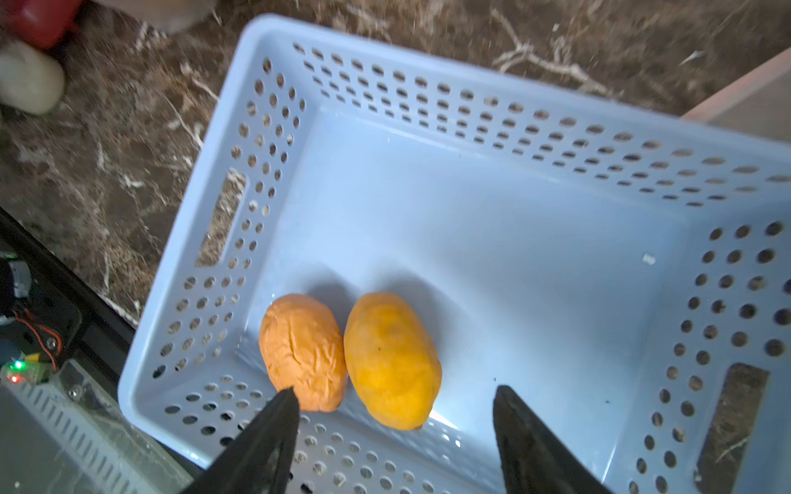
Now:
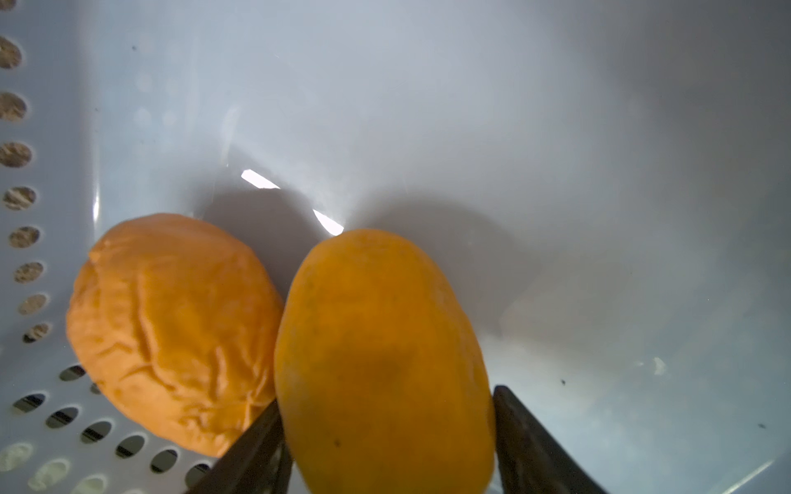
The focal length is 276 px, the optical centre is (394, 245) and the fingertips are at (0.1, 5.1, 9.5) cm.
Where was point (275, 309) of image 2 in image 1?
[336, 335]
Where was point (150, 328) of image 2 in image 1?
[293, 338]
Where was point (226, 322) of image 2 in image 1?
[320, 338]
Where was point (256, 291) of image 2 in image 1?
[329, 326]
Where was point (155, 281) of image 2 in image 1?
[295, 319]
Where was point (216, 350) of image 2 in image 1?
[316, 349]
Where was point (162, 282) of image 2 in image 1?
[298, 320]
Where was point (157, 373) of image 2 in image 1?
[295, 356]
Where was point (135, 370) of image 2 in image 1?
[287, 355]
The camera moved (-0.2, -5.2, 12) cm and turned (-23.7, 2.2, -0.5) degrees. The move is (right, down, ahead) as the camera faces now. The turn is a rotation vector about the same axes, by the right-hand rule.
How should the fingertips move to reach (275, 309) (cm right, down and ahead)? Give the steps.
Same point in image 1: (336, 335)
Lens distortion: small, but non-square pixels can throw off triangulation
Depth: about 9.8 cm
Right of the camera: about -4.2 cm
Down from the camera: about 2.1 cm
From the fingertips = (right, down, depth) - fingertips = (-4.2, 2.1, 9.8) - (0.1, 5.1, 9.5) = (-4.3, -3.0, 0.3) cm
If I closed now, would that point be between the fingertips? no
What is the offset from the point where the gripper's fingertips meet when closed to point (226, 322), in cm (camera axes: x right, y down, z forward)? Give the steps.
Same point in image 1: (320, 338)
Lens distortion: small, but non-square pixels can throw off triangulation
Depth: about 8.7 cm
Right of the camera = (x - centre x) * depth / focal length = (226 - 394) * 8.7 / 276 = -5.3 cm
Down from the camera = (y - centre y) * depth / focal length = (322 - 245) * 8.7 / 276 = 2.4 cm
From the fingertips = (right, down, depth) - fingertips = (-5.3, 2.4, 8.7) - (0.1, 5.1, 9.5) = (-5.4, -2.7, -0.8) cm
If I closed now, would that point be between the fingertips? no
